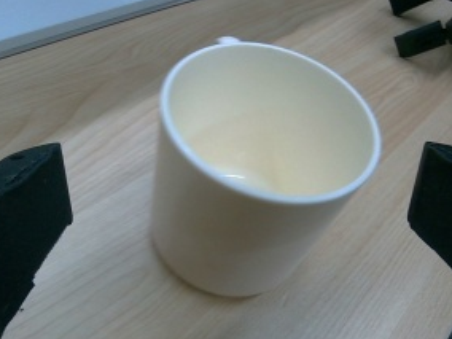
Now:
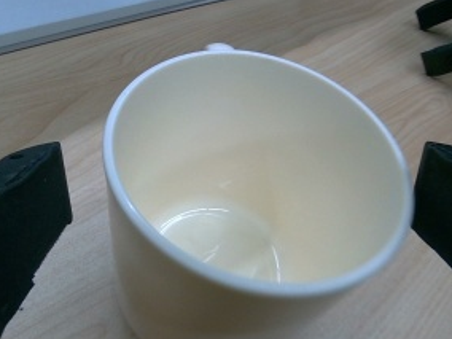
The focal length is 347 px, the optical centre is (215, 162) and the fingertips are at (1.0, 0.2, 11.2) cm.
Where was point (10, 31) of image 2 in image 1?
[31, 30]
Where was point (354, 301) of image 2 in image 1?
[342, 244]
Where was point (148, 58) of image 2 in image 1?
[155, 49]
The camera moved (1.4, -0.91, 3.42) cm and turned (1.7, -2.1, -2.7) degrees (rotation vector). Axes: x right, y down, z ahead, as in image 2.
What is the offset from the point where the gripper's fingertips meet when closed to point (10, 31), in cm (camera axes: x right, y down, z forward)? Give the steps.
Same point in image 1: (31, 30)
Lens distortion: small
Corrected for the turn = (31, 30) rotated by (-1.7, 2.1, 2.7) degrees = (55, 36)
Parallax in x = 55 - 10 = 45 px
Pixels from centre = 55 - 215 = -160 px
Depth = (focal length * move right - pixels from centre * move ahead) / parallax = (347 * 1.4 - (-160) * 3.42) / 45 = (485.8 - (-547.2)) / 45 = 1033 / 45 = 23.0 cm
Right of the camera: about -13.8 cm
Down from the camera: about -8.8 cm
Offset = (right, down, depth) - fingertips = (-13.8, -8.8, 23.0) - (1.0, 0.2, 11.2) = (-14.8, -9.0, 11.8) cm
Would closing now pinch that exact spot? no
